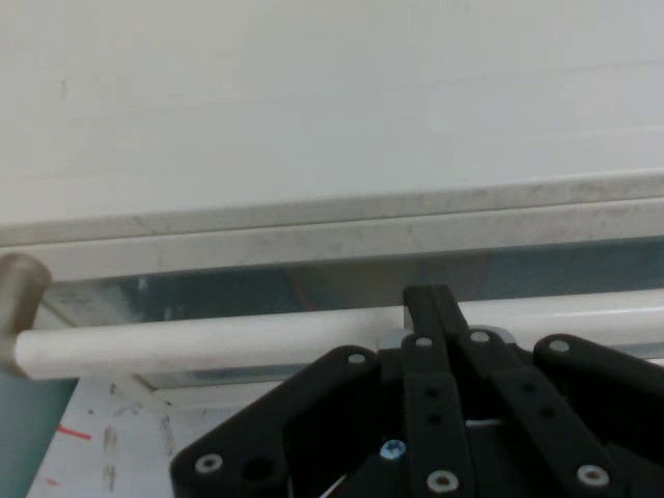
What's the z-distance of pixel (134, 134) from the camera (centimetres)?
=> roughly 27.4 centimetres
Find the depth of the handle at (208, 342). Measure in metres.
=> roughly 0.242 metres
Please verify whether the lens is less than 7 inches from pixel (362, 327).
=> no
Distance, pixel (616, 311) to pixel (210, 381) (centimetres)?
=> roughly 30.5 centimetres
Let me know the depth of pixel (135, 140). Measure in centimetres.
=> roughly 27.3 centimetres
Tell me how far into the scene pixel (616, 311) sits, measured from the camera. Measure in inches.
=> roughly 9.2 inches
